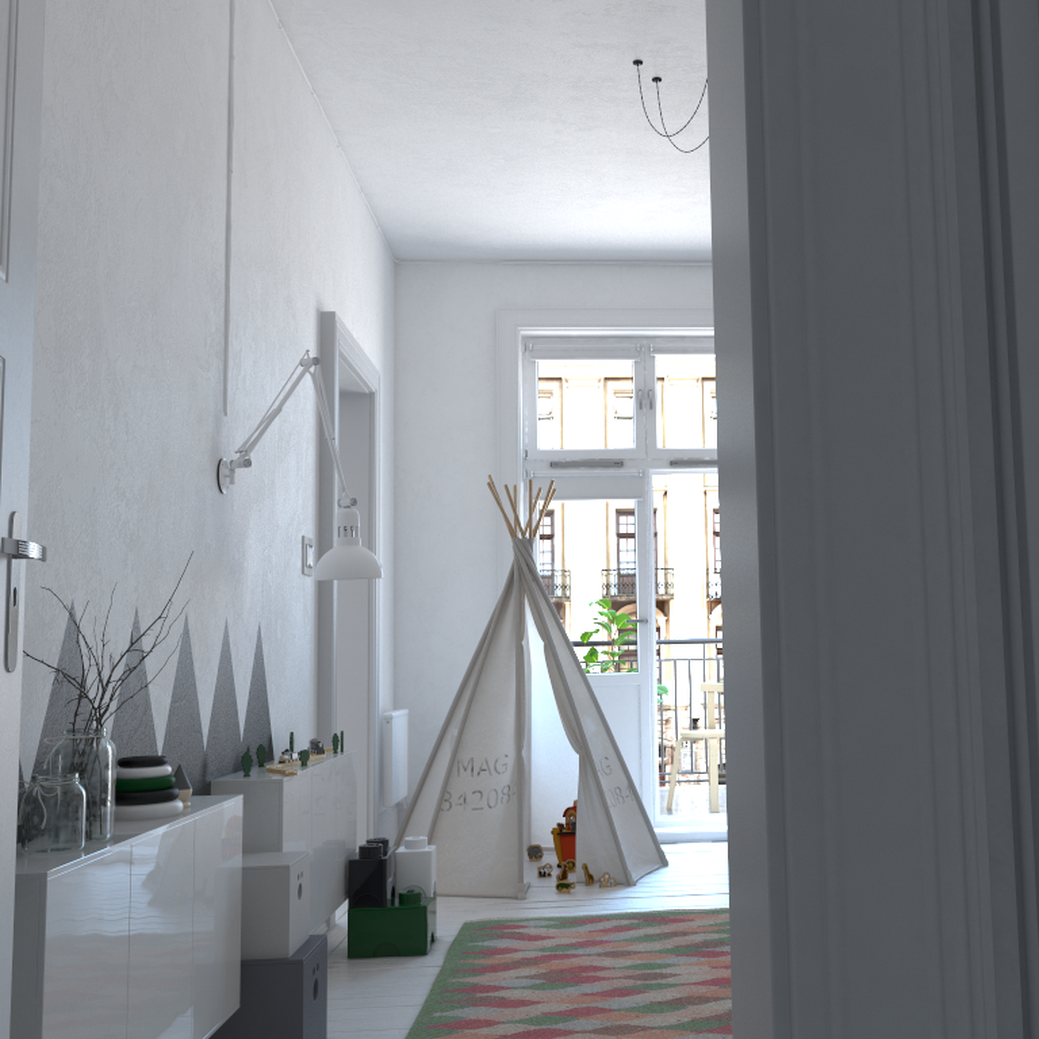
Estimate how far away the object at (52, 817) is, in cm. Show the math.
Endpoints: (51, 775), (51, 852)
Real span ~ 11.9 cm
Span in the image = 852 - 775 = 77 px
Focal length ~ 1200 px
Depth = focal length * real span / span in the image = 1200 * 11.9 / 77 = 185.5 cm
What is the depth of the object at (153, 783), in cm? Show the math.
Endpoints: (115, 789), (192, 789)
Real span ~ 15.0 cm
Span in the image = 192 - 115 = 77 px
Depth = focal length * real span / span in the image = 1200 * 15.0 / 77 = 233.8 cm
